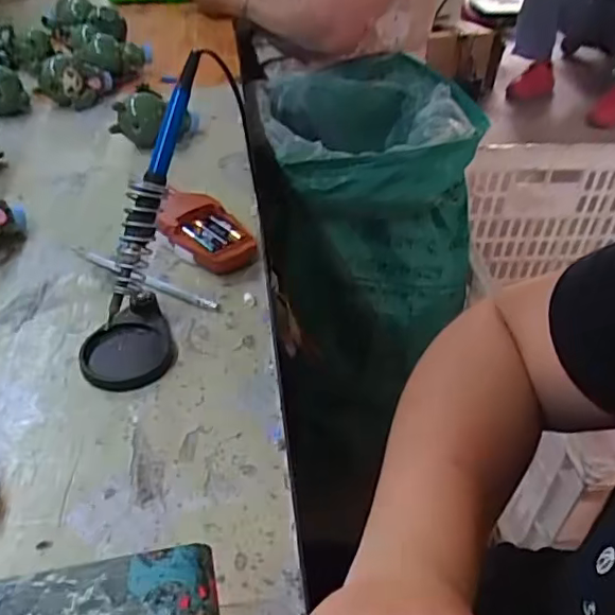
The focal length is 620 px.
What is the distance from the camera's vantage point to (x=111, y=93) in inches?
34.52

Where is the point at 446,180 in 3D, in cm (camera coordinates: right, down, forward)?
(20.4, -18.5, 90.4)

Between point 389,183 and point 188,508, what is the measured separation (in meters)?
0.585

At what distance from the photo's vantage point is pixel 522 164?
4.470 feet

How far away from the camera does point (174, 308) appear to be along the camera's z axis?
1.697 ft

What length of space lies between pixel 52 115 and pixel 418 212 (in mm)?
519

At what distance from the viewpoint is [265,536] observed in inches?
14.50

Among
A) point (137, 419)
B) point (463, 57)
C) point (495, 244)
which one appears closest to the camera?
point (137, 419)

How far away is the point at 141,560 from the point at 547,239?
1419mm

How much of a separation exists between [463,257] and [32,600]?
901 millimetres

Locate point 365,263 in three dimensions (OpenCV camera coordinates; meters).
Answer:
(0.086, -0.065, 0.917)

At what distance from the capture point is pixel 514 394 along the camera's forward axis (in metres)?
0.336

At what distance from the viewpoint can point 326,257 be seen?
2.959 feet

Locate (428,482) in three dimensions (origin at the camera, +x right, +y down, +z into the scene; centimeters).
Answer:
(5.8, 8.4, 29.5)

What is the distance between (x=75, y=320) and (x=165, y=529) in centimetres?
21.4

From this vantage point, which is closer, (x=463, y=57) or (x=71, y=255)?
(x=71, y=255)

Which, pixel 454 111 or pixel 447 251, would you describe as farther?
pixel 447 251

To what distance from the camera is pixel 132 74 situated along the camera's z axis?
96.2cm

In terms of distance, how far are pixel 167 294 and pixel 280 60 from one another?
2.344 ft

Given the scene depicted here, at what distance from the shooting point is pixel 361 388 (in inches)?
37.61

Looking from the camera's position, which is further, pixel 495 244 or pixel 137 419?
pixel 495 244

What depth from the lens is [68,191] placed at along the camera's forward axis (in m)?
0.658

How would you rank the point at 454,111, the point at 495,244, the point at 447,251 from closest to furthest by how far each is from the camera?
1. the point at 454,111
2. the point at 447,251
3. the point at 495,244
